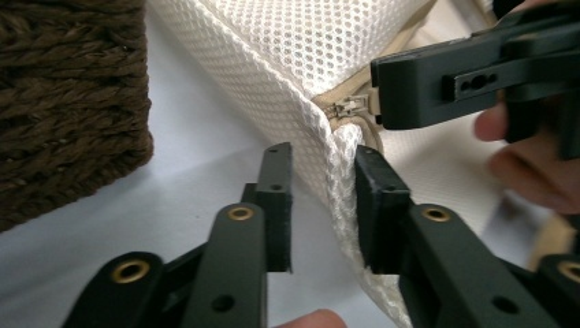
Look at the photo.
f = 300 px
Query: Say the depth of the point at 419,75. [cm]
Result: approximately 8.8cm
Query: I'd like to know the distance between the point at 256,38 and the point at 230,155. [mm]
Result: approximately 51mm
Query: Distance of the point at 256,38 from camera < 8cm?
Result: no
